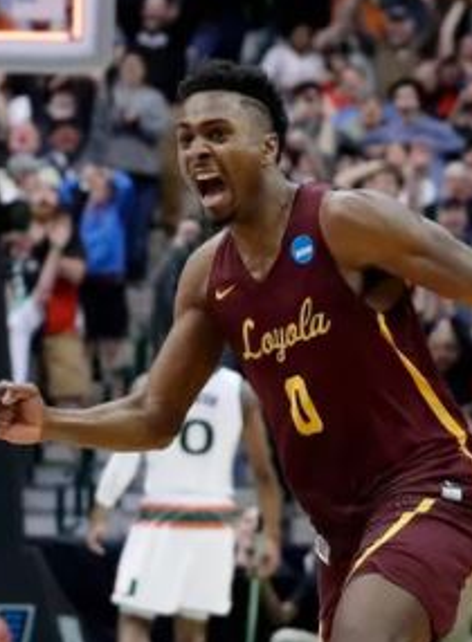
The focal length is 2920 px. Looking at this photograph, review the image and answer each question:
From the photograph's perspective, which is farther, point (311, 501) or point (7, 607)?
point (7, 607)

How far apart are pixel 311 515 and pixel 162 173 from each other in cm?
1395

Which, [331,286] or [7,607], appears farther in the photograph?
[7,607]

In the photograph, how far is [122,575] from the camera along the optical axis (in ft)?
46.9

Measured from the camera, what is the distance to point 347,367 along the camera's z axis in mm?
6881

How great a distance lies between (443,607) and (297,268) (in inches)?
34.2

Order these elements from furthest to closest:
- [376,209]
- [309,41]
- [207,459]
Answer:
1. [309,41]
2. [207,459]
3. [376,209]

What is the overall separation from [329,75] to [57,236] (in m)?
3.92

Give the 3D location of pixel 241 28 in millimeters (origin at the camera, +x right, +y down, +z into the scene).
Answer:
(46, -2364, 23462)

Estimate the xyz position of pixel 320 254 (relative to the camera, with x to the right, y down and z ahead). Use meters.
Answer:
(0.20, -0.16, 6.92)

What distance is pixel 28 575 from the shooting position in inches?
599

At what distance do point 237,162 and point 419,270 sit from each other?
0.55 metres

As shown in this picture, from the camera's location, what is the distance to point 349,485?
7003 millimetres

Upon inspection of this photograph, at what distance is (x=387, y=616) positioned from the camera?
664cm

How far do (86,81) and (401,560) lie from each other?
573 inches

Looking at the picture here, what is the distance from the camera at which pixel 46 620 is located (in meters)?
15.1

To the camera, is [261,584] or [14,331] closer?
[261,584]

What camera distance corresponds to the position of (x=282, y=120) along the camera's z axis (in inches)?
282

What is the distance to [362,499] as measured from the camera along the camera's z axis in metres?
7.00

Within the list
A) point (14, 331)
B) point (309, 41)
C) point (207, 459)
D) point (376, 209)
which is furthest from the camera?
point (309, 41)

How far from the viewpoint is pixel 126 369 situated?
19147 mm

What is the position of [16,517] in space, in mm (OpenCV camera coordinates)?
(-1147, 1029, 15274)

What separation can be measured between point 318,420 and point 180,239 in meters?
10.2
